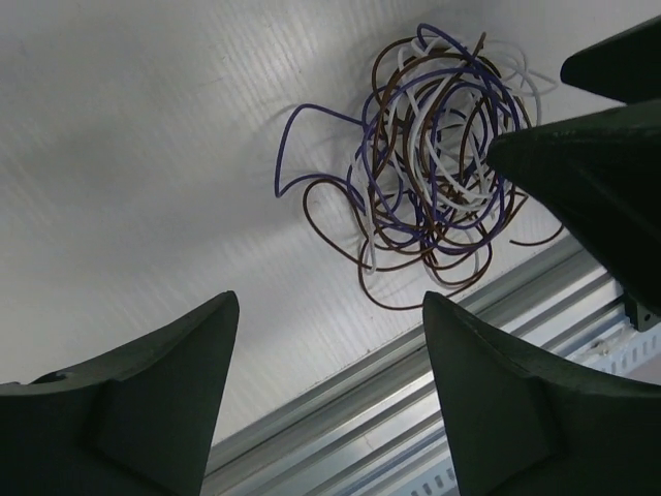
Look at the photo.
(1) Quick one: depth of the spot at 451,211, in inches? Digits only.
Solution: 8.2
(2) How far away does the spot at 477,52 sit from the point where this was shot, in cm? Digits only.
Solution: 18.9
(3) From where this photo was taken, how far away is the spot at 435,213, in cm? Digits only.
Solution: 20.0
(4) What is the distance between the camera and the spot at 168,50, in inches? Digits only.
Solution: 6.3
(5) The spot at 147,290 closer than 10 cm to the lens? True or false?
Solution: false
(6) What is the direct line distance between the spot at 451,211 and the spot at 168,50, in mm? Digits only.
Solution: 149
